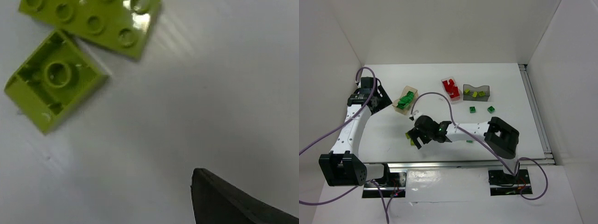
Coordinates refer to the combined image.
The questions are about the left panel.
In which lateral direction, left or right, does the small lime brick at (x=56, y=80) sit relative to the gripper?
I'd say left.

What depth does the camera see the small lime brick at (x=56, y=80) at? Round it.
Its depth is about 18 cm.

